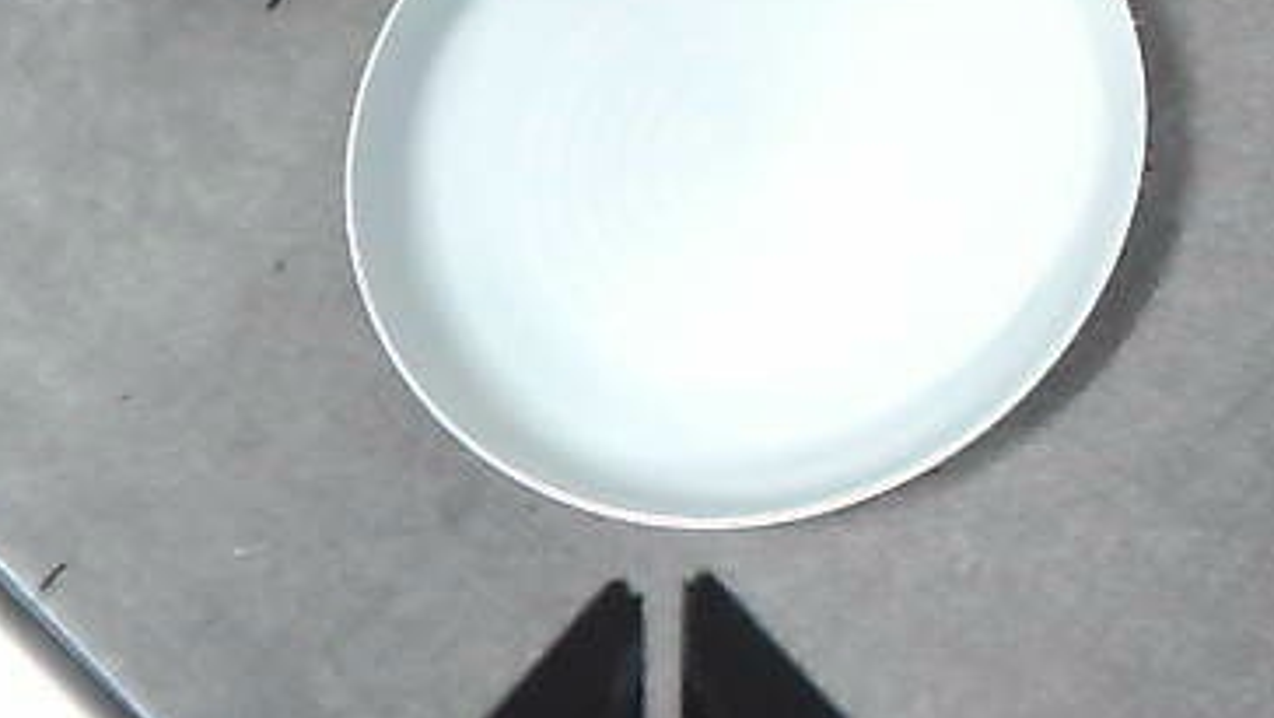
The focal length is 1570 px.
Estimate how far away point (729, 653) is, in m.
0.11
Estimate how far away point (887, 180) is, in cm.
36.1
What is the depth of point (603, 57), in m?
0.39
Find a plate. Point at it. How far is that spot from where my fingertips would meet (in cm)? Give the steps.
Where the fingertips would meet: pixel (667, 630), depth ≈ 12.3 cm
Plate: pixel (747, 148), depth ≈ 37.3 cm
Ahead = object depth - fingertip depth = 37.3 - 12.3 = 25.0 cm
Right of the fingertips ≈ 2.1 cm
Down from the fingertips ≈ -5.4 cm
Straight-line distance = sqrt(ahead^2 + right^2 + down^2) = sqrt(25.0^2 + 2.1^2 + (-5.4)^2) = 25.7 cm
